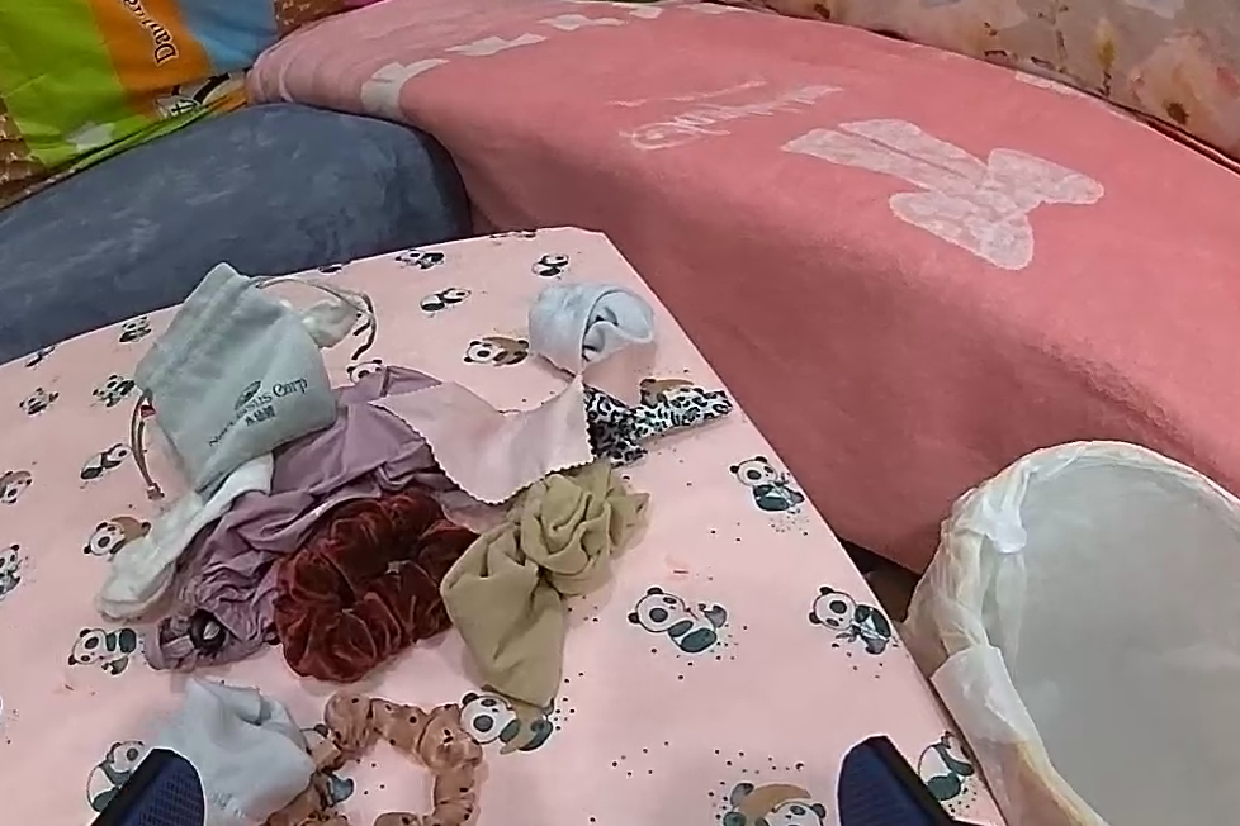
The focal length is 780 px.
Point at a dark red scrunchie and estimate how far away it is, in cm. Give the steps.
Pixel: (360, 589)
Edges: (277, 633), (465, 526)
Apparent size = sqrt((465 - 277)^2 + (633 - 526)^2) = 216 px
True size ≈ 8.3 cm
Depth = focal length * true size / apparent size = 780 * 8.3 / 216 = 30.0 cm
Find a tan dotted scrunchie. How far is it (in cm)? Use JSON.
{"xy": [384, 791], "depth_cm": 25.5}
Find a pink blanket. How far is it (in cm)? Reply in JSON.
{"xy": [950, 266], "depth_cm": 40.4}
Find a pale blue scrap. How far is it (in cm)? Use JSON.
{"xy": [245, 746], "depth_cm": 22.6}
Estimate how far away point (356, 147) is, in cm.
74.6
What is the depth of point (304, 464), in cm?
30.7
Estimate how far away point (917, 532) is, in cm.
48.7
